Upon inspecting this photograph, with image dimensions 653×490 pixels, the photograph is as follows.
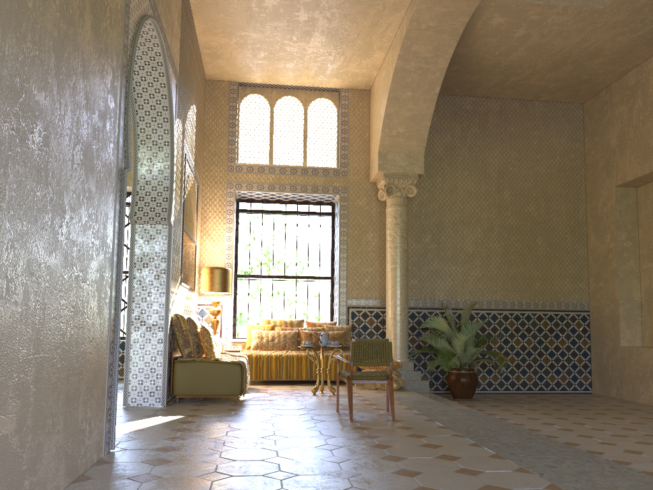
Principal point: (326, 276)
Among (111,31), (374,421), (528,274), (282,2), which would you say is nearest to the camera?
(111,31)

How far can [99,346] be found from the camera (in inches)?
221

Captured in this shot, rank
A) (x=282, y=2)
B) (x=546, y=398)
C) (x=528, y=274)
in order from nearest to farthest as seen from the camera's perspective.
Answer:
1. (x=282, y=2)
2. (x=546, y=398)
3. (x=528, y=274)

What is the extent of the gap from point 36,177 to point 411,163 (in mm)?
11620

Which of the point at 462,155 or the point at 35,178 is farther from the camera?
the point at 462,155

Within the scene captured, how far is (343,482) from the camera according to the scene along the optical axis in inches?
196

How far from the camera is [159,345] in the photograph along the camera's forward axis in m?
9.61

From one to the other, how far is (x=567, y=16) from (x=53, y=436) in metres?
12.4

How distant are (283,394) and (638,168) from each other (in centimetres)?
1032

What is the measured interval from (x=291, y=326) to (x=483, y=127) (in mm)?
7809

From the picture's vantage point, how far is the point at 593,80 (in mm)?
14976

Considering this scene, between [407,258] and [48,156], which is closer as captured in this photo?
[48,156]

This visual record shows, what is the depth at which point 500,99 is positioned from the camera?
16.2m

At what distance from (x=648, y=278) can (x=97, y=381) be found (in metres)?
13.8

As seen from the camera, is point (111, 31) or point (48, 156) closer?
point (48, 156)

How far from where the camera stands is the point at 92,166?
522 centimetres

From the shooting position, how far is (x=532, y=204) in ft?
52.5

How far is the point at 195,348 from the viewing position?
10.2m

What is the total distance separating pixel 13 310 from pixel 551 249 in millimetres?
14948

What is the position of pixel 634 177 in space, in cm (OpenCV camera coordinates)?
(772, -247, 1414)

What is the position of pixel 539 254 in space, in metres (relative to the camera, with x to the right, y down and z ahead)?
(6.01, -0.63, 15.91)

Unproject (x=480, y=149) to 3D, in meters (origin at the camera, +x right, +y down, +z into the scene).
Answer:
(4.36, -3.59, 15.97)

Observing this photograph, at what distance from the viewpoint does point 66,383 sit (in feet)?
15.2
